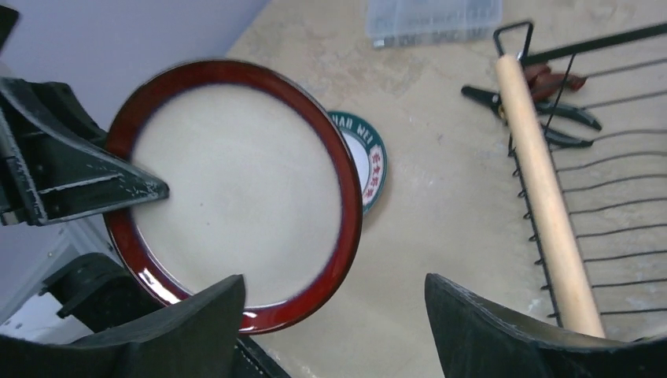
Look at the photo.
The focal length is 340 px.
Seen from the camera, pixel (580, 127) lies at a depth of 16.6 inches.
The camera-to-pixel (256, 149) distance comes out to 9.8 inches.
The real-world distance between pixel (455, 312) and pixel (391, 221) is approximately 13.7 inches.
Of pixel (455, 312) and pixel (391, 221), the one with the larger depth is pixel (391, 221).
